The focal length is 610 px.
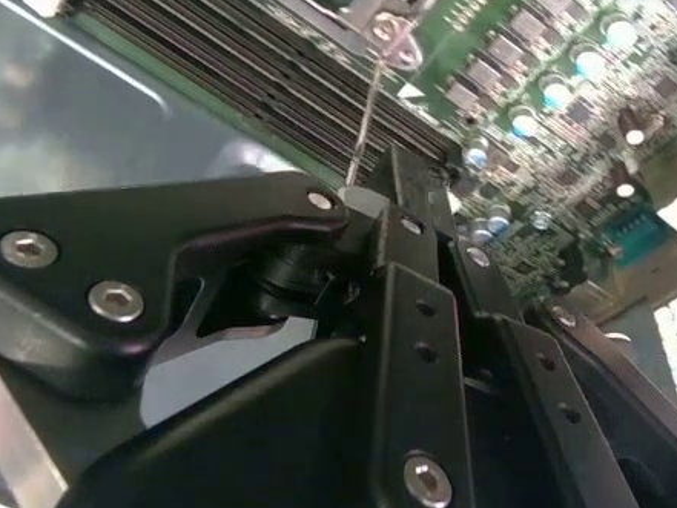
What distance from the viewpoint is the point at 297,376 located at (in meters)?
0.079

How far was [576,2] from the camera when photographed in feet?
0.584

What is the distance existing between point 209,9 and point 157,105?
40mm

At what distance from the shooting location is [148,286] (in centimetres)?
7.5

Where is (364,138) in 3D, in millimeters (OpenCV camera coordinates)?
(10, -42, 220)

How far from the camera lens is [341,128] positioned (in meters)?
0.223

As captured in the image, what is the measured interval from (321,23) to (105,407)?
0.157 meters

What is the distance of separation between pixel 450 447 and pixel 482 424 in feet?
0.059

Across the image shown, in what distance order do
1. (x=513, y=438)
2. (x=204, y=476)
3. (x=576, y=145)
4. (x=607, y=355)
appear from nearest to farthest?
(x=204, y=476) < (x=513, y=438) < (x=607, y=355) < (x=576, y=145)

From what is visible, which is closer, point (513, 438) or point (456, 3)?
point (513, 438)

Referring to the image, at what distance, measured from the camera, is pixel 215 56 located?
21.2 cm

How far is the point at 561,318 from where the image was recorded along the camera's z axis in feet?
0.377

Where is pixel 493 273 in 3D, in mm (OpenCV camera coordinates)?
(31, 4, 119)

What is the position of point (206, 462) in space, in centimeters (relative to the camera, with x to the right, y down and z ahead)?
(-1.3, 2.1, 6.4)

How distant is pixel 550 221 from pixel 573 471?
0.584 feet

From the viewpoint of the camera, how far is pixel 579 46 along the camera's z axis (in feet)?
0.612

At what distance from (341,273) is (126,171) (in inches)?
4.36

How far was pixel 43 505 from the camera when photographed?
0.066 m

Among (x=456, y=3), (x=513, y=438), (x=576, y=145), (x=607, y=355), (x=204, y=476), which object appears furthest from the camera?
(x=576, y=145)

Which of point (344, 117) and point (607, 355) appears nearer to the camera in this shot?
point (607, 355)

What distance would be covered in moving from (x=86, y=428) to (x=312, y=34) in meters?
0.163

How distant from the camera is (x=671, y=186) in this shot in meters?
0.194
